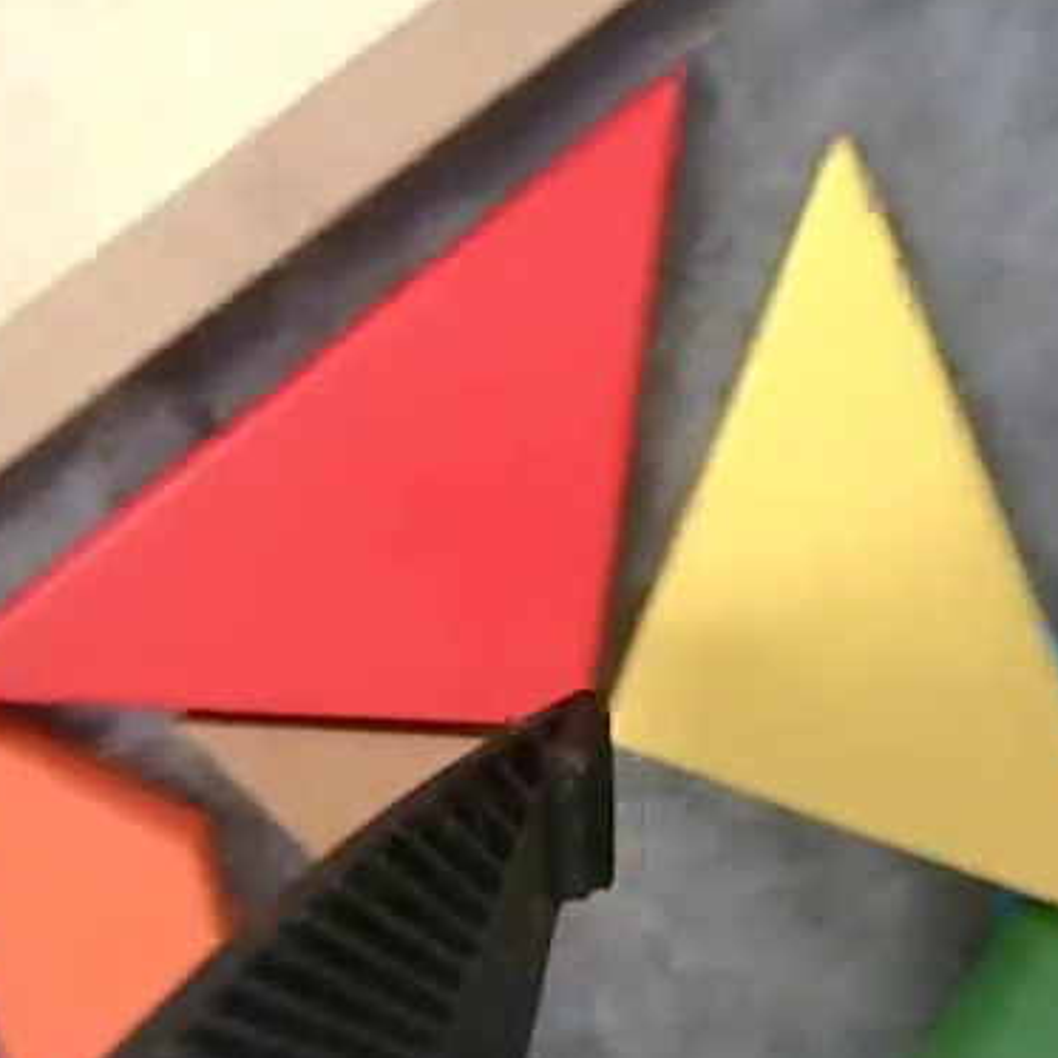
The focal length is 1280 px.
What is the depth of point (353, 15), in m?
0.122
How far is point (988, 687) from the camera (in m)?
0.147
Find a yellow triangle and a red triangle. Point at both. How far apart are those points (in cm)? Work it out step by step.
Yellow triangle: at (841, 650), depth ≈ 14.4 cm
Red triangle: at (387, 546), depth ≈ 13.1 cm
Gap in the image plane ≈ 4.9 cm
Depth gap = 14.4 - 13.1 = 1.3 cm
Total distance = sqrt(gap in the image plane^2 + depth gap^2) = sqrt(4.9^2 + 1.3^2) = 5.1 cm
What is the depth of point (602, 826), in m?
0.116
